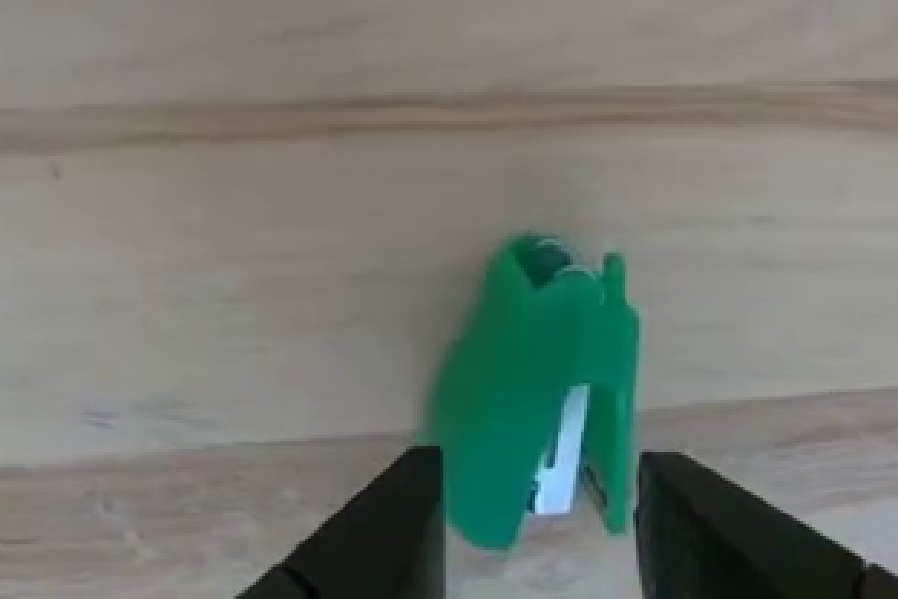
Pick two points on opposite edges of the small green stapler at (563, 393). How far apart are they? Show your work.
Physical size ≈ 2.9 cm
Endpoints: (431, 390), (638, 396)
Size in pixels = sqrt((638 - 431)^2 + (396 - 390)^2) = 207 px
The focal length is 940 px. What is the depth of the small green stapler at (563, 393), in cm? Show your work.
Distance = focal length * physical size / size in pixels = 940 * 2.9 / 207 = 13.2 cm
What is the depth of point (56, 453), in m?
0.127
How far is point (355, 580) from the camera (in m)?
0.073
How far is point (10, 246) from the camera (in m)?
0.115
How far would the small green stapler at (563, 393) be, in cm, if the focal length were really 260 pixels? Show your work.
Distance = focal length * physical size / size in pixels = 260 * 2.9 / 207 = 3.6 cm
